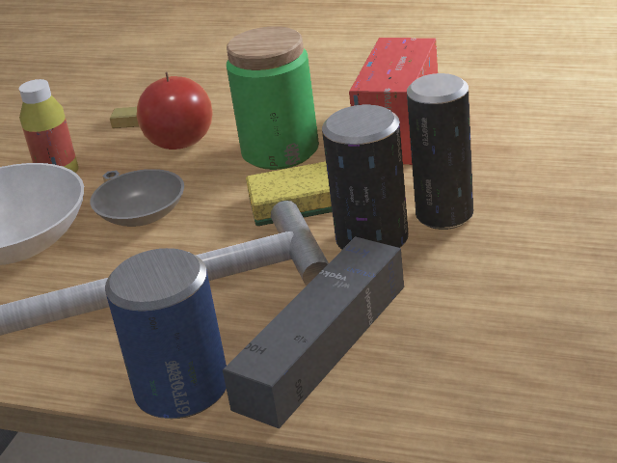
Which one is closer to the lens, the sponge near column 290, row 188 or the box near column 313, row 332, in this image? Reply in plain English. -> The box is nearer the lens.
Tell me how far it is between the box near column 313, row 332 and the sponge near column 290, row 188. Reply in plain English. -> It's about 24.4 cm.
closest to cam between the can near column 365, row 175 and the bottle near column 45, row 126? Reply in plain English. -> It looks like the can is nearer.
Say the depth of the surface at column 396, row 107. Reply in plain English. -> The depth is 105.3 cm.
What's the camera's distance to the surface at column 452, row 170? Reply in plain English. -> That's 94.3 cm.
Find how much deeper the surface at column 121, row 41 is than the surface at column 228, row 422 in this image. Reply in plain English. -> 65.2 cm behind.
